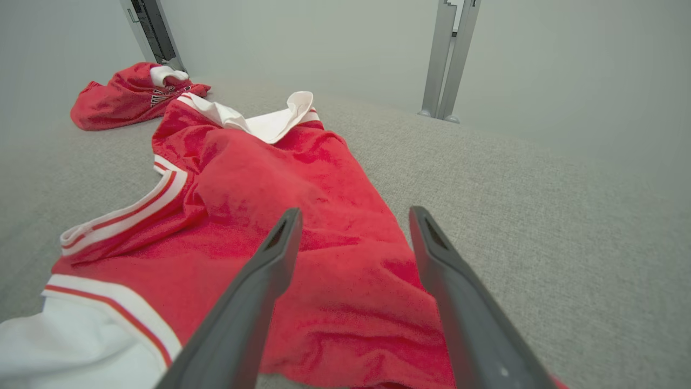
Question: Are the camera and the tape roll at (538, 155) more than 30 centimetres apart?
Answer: I can't spot any tape roll.

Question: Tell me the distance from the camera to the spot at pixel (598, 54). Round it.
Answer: 45 centimetres.

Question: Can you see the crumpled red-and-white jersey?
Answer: Yes.

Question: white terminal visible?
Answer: No.

